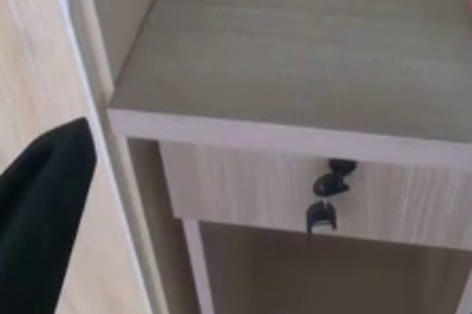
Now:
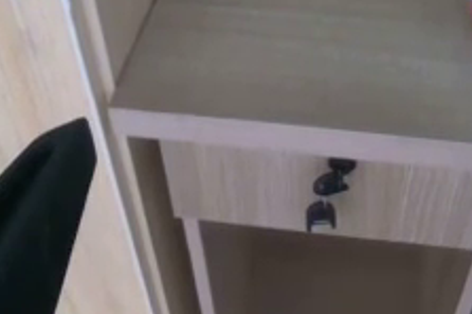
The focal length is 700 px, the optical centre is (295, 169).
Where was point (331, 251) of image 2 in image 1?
[331, 252]
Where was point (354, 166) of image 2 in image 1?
[354, 167]
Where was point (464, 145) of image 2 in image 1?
[465, 146]
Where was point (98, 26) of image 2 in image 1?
[97, 27]
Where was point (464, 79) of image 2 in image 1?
[465, 79]
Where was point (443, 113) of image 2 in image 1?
[444, 114]
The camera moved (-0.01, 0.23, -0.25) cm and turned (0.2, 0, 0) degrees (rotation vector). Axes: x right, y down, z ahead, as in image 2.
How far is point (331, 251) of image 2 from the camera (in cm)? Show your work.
In image 1: (331, 252)
Lens distortion: small
With the camera's turn undone = (331, 252) rotated by (-0.2, 0, 0) degrees = (331, 254)
Parallax in y = 254 − 251 = 3 px, too small to triangulate
Estimated depth ≈ 108.0 cm
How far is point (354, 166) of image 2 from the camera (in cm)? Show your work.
In image 1: (354, 167)
Lens distortion: small
With the camera's turn undone = (354, 167) rotated by (-0.2, 0, 0) degrees = (354, 169)
Parallax in y = 169 − 166 = 3 px, too small to triangulate
Estimated depth ≈ 52.3 cm
